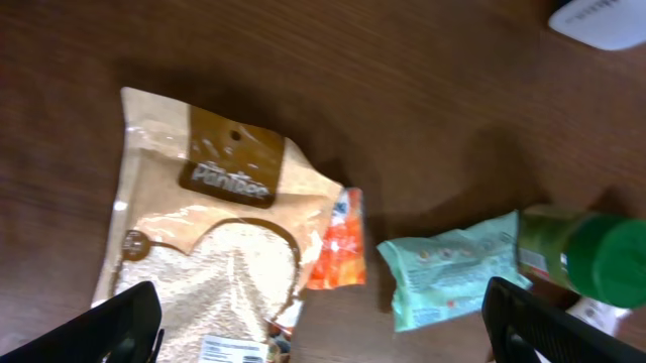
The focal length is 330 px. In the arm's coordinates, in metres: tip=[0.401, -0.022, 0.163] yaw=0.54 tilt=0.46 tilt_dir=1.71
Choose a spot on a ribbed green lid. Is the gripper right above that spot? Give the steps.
Ribbed green lid: pixel (607, 248)
Where the gripper would land: (283, 221)
Offset right in the image ≈ 0.225 m
Offset up in the image ≈ -0.015 m
Image right, in the arm's axes = (cos(yaw), sin(yaw)) = (cos(0.54), sin(0.54)) = (0.858, 0.514)
Image up, in the arm's axes = (-sin(yaw), cos(yaw)) = (-0.514, 0.858)
Move = offset right * image right + offset up * image up = 0.225 * (0.858, 0.514) + (-0.015) * (-0.514, 0.858) = (0.201, 0.103) m
Target = tip + move = (0.401, -0.022) + (0.201, 0.103) = (0.602, 0.081) m
Length of the move = sqrt(0.201^2 + 0.103^2) = 0.226 m
Lined up (within 0.02 m)? 0.226 >= 0.02, so no
